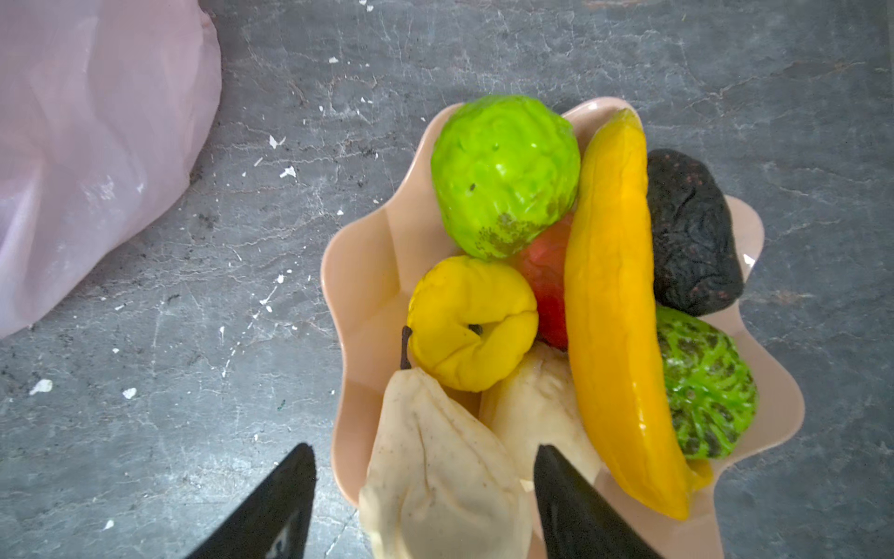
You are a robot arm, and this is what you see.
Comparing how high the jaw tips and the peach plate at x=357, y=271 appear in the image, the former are lower.
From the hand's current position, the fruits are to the right.
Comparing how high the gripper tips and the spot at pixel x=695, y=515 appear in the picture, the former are higher.
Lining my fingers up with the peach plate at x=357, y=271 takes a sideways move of 4.0cm left.
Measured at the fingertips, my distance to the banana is 9.1cm.
